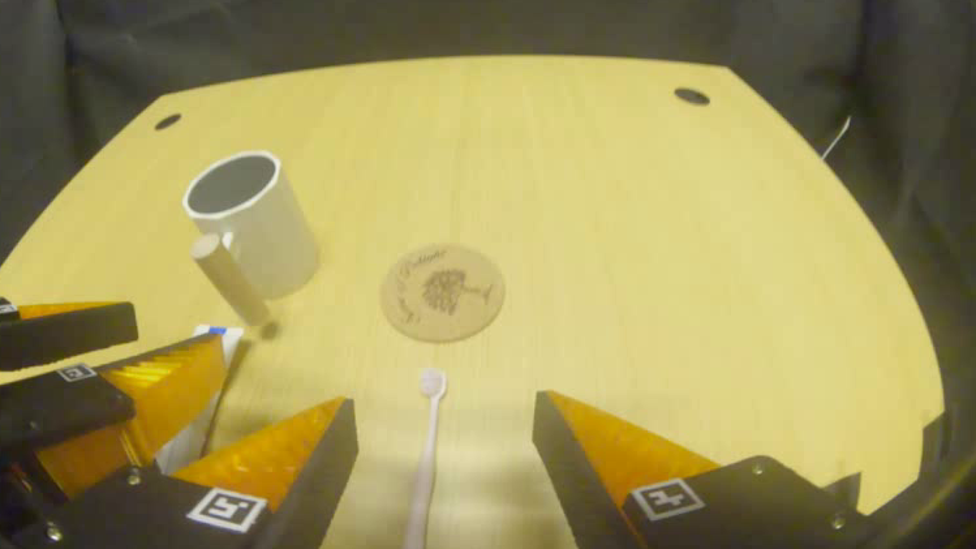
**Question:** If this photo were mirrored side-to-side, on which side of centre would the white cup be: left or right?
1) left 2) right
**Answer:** 2

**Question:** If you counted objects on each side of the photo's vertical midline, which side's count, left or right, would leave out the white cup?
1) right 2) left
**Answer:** 1

